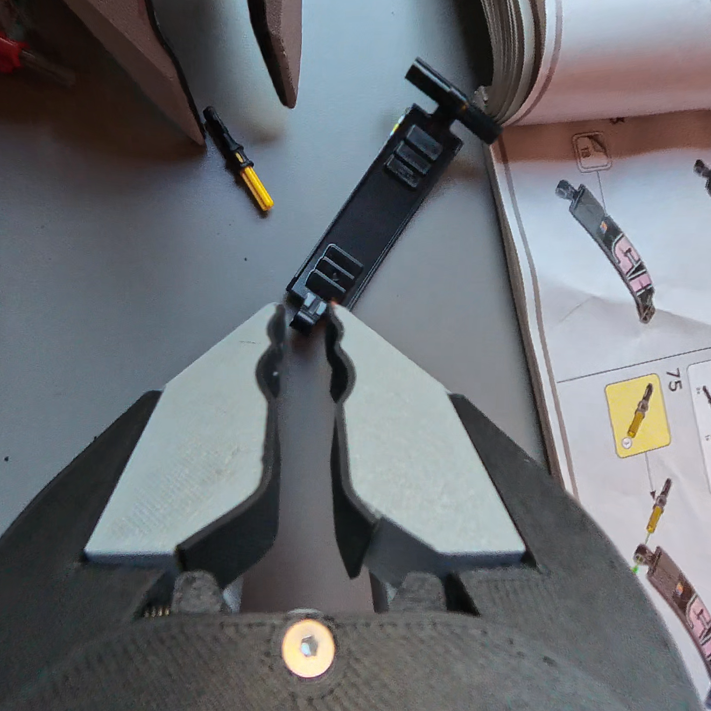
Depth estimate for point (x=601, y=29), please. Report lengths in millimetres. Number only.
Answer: 149
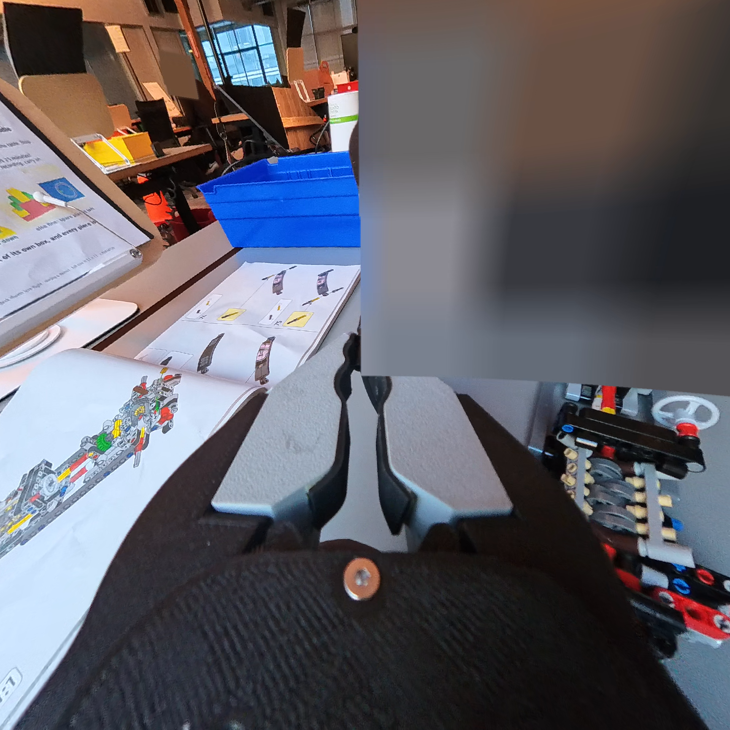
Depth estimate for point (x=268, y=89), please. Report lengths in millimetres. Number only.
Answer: 864
